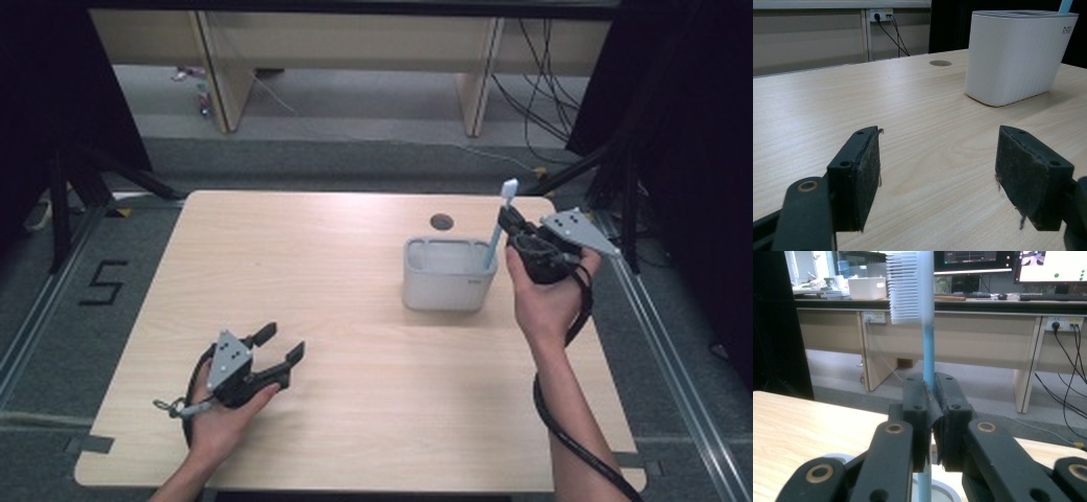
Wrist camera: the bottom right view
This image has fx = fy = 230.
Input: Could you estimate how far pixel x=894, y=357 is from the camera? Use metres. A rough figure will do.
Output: Its depth is about 1.73 m.
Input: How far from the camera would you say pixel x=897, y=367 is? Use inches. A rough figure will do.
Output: About 90 in.
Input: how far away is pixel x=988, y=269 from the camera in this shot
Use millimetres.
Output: I'd say 1632 mm.
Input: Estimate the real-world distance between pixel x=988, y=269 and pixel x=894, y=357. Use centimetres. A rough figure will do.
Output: 92 cm or so.
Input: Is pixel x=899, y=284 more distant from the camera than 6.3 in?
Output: no
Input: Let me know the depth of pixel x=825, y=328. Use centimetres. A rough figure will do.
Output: 176 cm.
